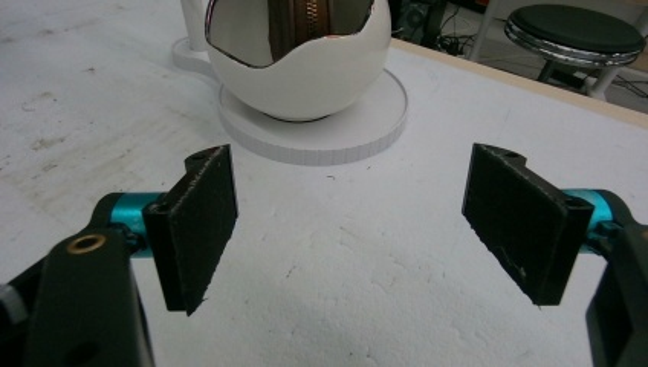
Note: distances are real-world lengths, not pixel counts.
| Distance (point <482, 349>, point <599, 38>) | 94.4 centimetres |
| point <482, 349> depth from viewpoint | 15.8 centimetres |
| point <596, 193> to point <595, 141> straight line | 26.4 centimetres |
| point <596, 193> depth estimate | 8.3 centimetres |
